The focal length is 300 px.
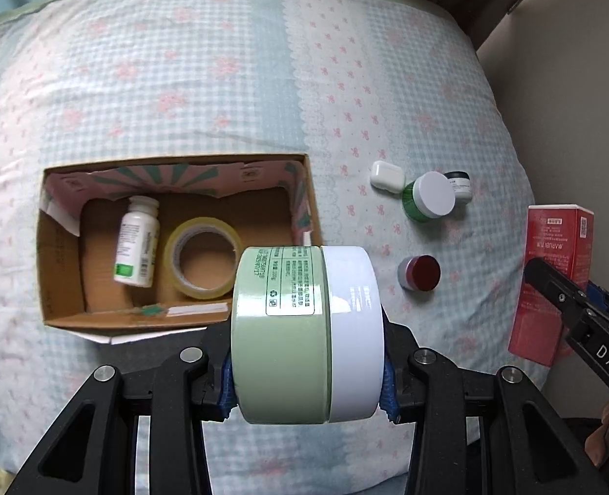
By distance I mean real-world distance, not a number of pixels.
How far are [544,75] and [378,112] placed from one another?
22.59 inches

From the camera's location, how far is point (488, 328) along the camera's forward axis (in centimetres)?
48.2

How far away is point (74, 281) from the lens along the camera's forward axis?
0.307 m

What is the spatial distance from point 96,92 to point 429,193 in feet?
1.851

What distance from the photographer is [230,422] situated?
35.3 centimetres

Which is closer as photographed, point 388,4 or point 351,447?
point 351,447

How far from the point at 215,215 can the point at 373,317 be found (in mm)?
343

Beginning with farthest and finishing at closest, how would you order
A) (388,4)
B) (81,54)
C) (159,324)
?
1. (388,4)
2. (81,54)
3. (159,324)

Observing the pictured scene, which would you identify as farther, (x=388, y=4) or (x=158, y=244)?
(x=388, y=4)

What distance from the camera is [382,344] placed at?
78mm

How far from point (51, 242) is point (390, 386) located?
1.236 ft

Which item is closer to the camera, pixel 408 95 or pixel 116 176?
pixel 116 176

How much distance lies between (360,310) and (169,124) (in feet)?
1.390

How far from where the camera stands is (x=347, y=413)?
79 millimetres

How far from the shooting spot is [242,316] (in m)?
0.078

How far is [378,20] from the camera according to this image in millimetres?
510

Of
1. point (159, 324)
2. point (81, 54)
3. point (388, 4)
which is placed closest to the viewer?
point (159, 324)

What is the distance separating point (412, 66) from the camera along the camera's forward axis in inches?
20.24

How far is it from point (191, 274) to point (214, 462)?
27.7cm

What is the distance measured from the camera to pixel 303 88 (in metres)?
0.446

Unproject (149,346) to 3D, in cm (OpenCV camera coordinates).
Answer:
(-20.4, 13.3, 34.6)

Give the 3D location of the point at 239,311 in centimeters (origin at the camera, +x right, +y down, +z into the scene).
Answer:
(-1.8, 1.7, 7.9)

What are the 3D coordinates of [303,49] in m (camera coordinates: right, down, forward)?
(-0.003, -0.354, 0.456)
